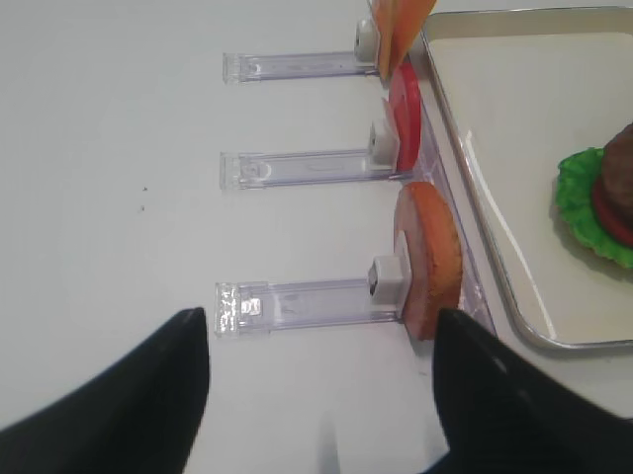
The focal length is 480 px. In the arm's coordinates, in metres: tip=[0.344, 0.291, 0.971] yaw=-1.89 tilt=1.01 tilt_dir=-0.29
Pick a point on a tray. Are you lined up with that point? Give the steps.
Tray: pixel (532, 84)
Going straight down, the gripper lands at: (330, 465)
Offset right in the picture ≈ 0.193 m
Offset up in the picture ≈ 0.314 m
Picture right, in the arm's axes = (cos(yaw), sin(yaw)) = (cos(-1.89), sin(-1.89)) = (-0.314, -0.949)
Picture up, in the arm's axes = (-sin(yaw), cos(yaw)) = (0.949, -0.314)
Move = offset right × picture right + offset up × picture up = 0.193 × (-0.314, -0.949) + 0.314 × (0.949, -0.314) = (0.237, -0.282) m
Target = tip + move = (0.344, 0.291) + (0.237, -0.282) = (0.581, 0.009) m
Distance to move = √(0.237² + (-0.282)²) = 0.368 m
Lined up (within 0.02 m)? 0.368 ≥ 0.02, so no
